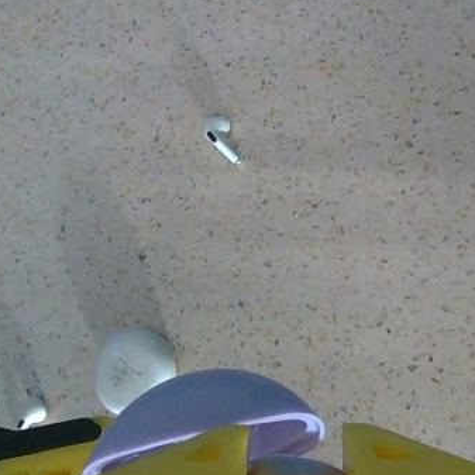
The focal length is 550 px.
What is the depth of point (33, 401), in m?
0.337
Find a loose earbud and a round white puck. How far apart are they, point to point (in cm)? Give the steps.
Loose earbud: pixel (219, 138), depth ≈ 31.2 cm
Round white puck: pixel (134, 367), depth ≈ 29.9 cm
Offset across the image ≈ 13.4 cm
Depth offset = 31.2 − 29.9 = 1.3 cm
Straight-line distance = √(offset across the image² + depth offset²) = √(13.4² + 1.3²) = 13.5 cm
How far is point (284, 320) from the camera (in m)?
0.296
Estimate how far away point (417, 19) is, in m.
0.295
